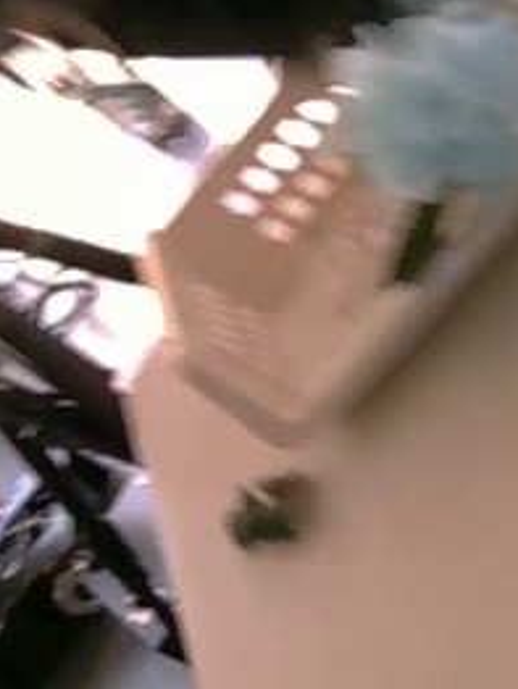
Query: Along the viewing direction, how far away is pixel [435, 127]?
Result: About 585 mm
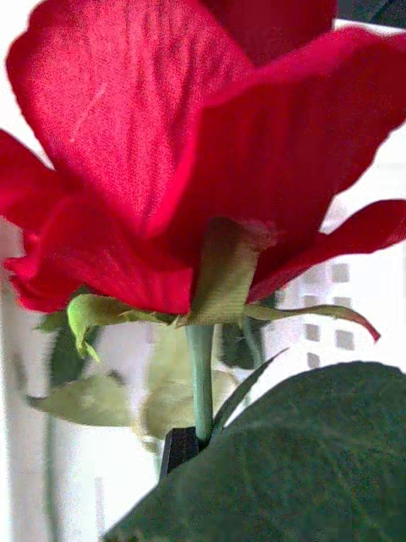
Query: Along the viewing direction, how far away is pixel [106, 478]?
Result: About 264 mm
